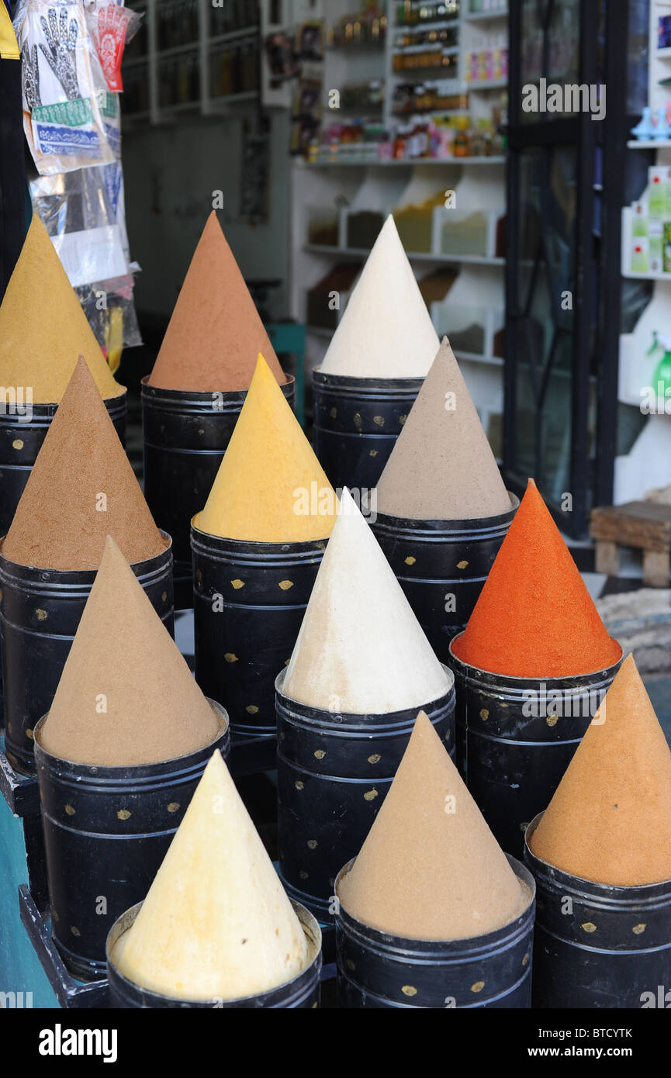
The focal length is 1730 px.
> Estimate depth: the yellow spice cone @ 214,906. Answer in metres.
Approx. 2.190 m.
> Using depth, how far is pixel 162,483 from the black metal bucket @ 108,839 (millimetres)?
Approx. 1000 mm.
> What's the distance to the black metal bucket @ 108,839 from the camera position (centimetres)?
Approx. 250.7 cm.
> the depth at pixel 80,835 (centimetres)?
Approx. 252.1 cm.
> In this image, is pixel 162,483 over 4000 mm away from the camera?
No.
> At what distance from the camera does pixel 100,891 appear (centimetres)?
Approx. 253.6 cm.
